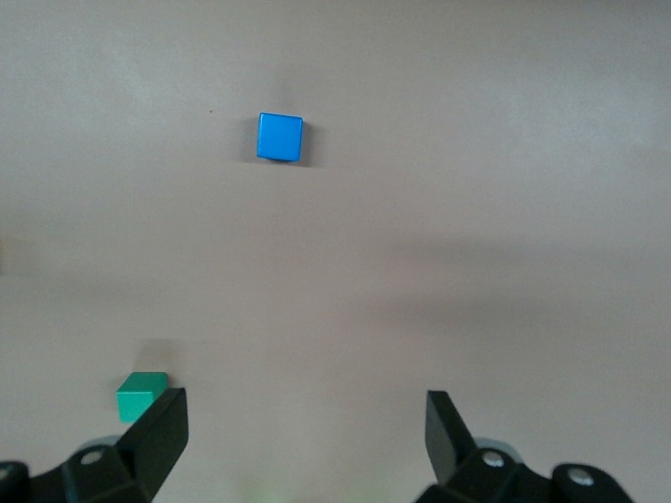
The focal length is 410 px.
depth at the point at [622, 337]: 61.2 centimeters.
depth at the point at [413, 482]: 65.9 centimeters.
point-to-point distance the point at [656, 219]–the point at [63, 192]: 80.3 centimeters.
